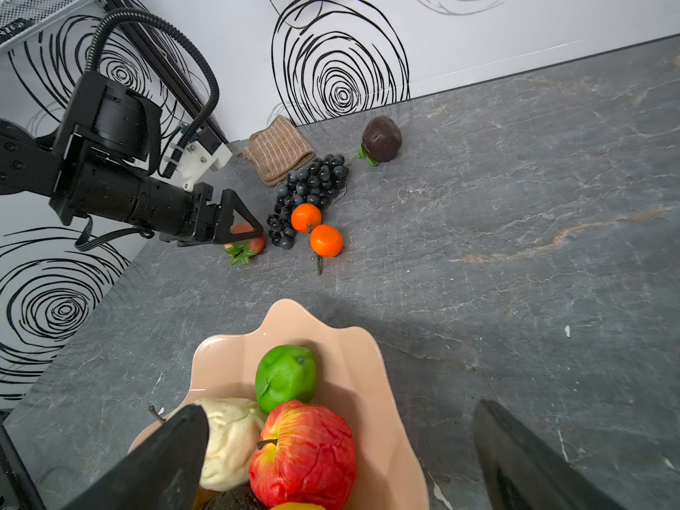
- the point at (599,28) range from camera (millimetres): 395
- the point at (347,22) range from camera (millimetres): 519
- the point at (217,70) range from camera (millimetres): 710
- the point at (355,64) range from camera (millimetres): 567
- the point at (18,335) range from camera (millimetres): 548
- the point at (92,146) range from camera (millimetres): 277
